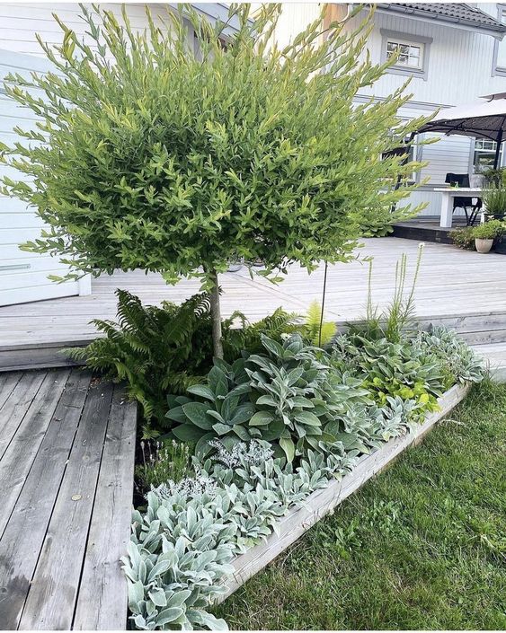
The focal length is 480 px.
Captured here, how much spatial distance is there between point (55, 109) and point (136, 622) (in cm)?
214

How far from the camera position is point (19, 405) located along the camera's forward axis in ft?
8.18

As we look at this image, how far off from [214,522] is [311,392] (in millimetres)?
845

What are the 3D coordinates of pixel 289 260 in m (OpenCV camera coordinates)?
(0.17, -0.26, 2.25)

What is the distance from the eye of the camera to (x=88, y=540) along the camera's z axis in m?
1.58

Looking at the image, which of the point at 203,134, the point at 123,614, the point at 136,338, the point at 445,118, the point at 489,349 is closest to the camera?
the point at 123,614

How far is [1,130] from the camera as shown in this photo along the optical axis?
3.80m

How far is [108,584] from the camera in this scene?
1407 mm

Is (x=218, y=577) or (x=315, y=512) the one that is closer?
(x=218, y=577)

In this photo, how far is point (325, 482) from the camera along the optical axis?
2.15m

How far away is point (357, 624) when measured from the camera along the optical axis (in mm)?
1675

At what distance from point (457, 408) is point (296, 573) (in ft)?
5.78

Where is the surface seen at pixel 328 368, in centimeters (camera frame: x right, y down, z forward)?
(40, 28, 257)

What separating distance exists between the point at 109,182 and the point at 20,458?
1.21 m

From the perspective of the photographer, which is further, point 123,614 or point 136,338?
point 136,338

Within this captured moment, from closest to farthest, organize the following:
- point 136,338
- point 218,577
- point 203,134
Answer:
point 218,577 < point 203,134 < point 136,338

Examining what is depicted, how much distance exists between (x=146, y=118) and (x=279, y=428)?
142cm

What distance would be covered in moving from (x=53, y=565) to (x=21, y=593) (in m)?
0.12

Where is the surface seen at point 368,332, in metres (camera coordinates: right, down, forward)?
(0.80, 0.11, 3.33)

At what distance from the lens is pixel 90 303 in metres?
4.11

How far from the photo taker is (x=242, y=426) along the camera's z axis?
2.22 metres

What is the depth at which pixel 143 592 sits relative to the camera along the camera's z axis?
1435 mm

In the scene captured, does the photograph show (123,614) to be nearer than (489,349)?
Yes
